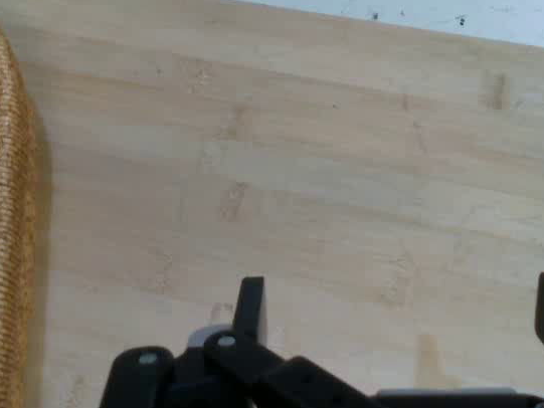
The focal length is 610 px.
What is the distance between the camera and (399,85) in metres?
0.357

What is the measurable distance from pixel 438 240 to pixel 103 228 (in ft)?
0.609

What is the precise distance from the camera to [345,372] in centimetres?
30.9

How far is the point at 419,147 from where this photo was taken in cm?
34.3

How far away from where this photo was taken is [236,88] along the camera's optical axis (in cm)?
36.8

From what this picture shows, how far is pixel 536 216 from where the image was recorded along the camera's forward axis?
323 mm

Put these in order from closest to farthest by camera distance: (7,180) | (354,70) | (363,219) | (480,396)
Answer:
1. (480,396)
2. (7,180)
3. (363,219)
4. (354,70)

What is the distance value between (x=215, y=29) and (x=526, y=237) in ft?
0.727

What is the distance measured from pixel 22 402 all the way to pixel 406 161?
0.236 m

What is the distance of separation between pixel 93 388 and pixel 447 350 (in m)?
0.181

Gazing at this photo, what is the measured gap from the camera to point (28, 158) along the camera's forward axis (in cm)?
30.1

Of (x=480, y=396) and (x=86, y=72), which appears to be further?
(x=86, y=72)

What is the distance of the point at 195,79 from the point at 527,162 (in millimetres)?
199

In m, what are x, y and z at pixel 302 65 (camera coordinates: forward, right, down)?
(0.369, 0.018, -0.084)

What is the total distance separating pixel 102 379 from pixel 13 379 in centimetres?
5.8

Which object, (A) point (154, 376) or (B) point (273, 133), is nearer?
(A) point (154, 376)

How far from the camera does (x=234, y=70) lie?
14.67 inches

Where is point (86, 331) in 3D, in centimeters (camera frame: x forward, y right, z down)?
(32.8, -9.8, 6.7)

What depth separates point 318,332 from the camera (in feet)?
1.036

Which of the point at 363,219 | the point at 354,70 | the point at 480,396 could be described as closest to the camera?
the point at 480,396

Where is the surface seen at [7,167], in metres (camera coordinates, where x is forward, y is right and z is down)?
(0.277, -0.118, -0.017)

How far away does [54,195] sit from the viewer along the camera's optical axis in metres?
0.357
